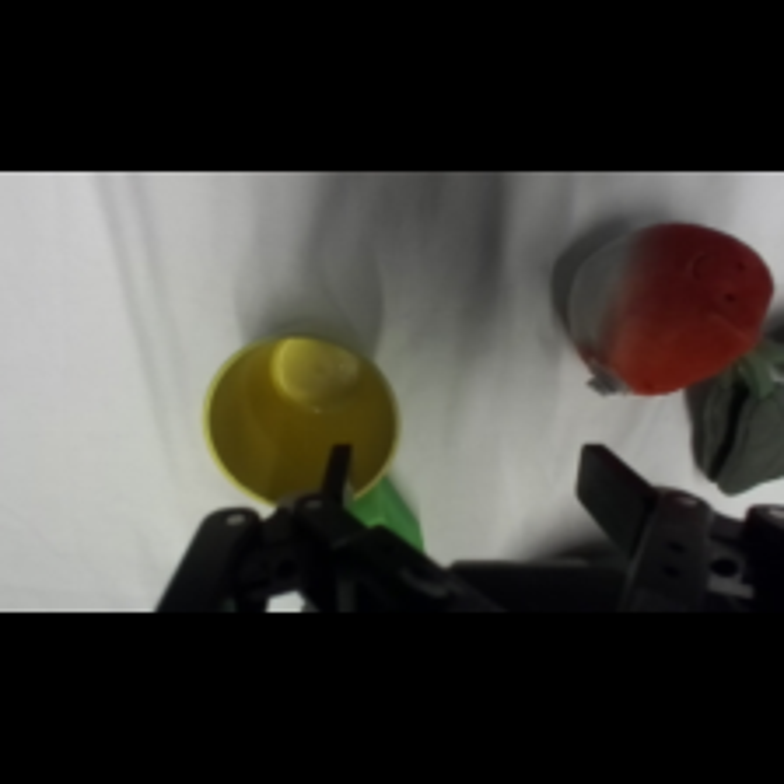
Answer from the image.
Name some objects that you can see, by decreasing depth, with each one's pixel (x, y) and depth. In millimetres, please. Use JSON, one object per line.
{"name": "green object", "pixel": [740, 449], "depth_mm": 236}
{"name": "yellow cup", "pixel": [274, 418], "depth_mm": 232}

